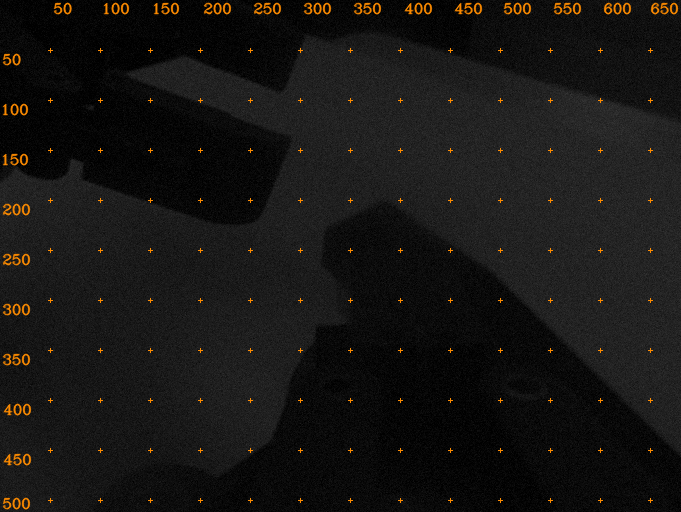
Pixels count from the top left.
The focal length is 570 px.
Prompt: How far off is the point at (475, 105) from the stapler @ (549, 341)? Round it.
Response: 26 cm.

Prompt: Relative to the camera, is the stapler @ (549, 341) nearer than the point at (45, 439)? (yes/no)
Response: Yes.

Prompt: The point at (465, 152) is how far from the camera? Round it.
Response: 30 cm.

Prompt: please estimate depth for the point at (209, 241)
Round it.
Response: 25 cm.

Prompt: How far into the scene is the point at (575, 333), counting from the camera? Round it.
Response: 20 cm.

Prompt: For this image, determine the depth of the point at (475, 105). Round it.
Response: 35 cm.

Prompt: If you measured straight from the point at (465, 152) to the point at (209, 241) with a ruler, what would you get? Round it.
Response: 14 cm.

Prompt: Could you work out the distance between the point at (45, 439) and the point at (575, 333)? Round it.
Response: 18 cm.

